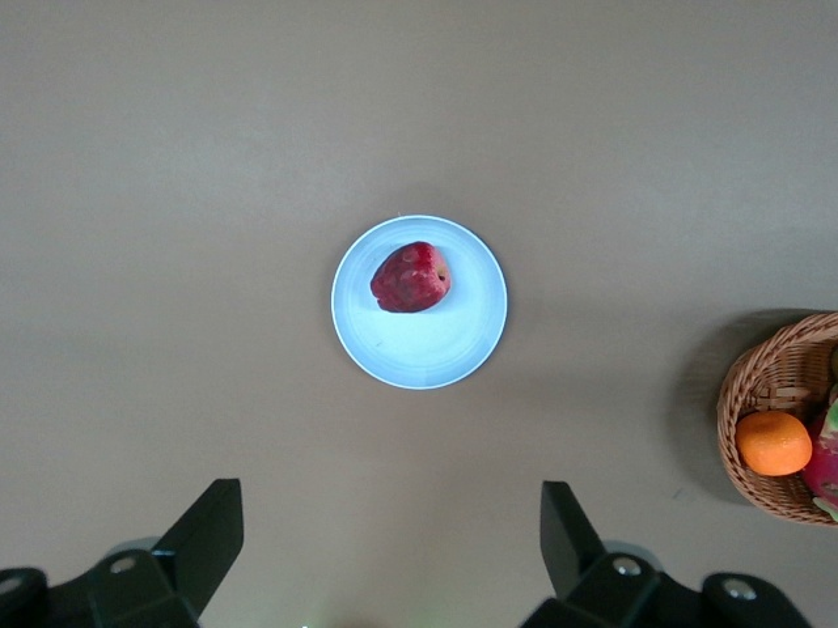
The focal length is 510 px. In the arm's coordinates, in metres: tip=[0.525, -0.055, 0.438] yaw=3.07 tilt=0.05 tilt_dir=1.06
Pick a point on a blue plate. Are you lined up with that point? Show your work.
Blue plate: pixel (426, 349)
Where the gripper would land: (422, 323)
Gap right in the picture ≈ 0.003 m
Gap up in the picture ≈ -0.033 m
Picture right, in the arm's axes = (cos(yaw), sin(yaw)) = (cos(3.07), sin(3.07)) = (-0.997, 0.072)
Picture up, in the arm's axes = (-sin(yaw), cos(yaw)) = (-0.072, -0.997)
Move = gap right × picture right + gap up × picture up = 0.003 × (-0.997, 0.072) + (-0.033) × (-0.072, -0.997) = (-0.001, 0.033) m
Goal = tip + move = (0.525, -0.055) + (-0.001, 0.033) = (0.524, -0.022) m
Length of the move = √((-0.001)² + 0.033²) = 0.033 m
Lined up (within 0.02 m)? 0.033 ≥ 0.02, so no
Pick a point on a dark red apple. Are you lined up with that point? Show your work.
Dark red apple: pixel (411, 281)
Where the gripper would land: (422, 323)
Gap right in the picture ≈ -0.009 m
Gap up in the picture ≈ 0.053 m
Picture right, in the arm's axes = (cos(yaw), sin(yaw)) = (cos(3.07), sin(3.07)) = (-0.997, 0.072)
Picture up, in the arm's axes = (-sin(yaw), cos(yaw)) = (-0.072, -0.997)
Move = gap right × picture right + gap up × picture up = -0.009 × (-0.997, 0.072) + 0.053 × (-0.072, -0.997) = (0.005, -0.053) m
Goal = tip + move = (0.525, -0.055) + (0.005, -0.053) = (0.530, -0.108) m
Length of the move = √(0.005² + (-0.053)²) = 0.053 m
Lined up (within 0.02 m)? 0.053 ≥ 0.02, so no
